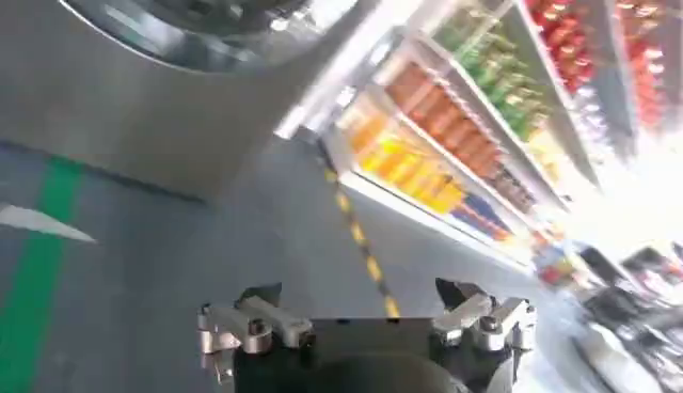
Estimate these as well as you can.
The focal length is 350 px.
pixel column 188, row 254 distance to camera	31 inches
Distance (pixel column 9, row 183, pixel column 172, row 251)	12 inches
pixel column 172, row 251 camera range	30 inches
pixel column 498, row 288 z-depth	102 inches
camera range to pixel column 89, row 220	26 inches
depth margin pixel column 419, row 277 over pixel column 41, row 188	40 inches
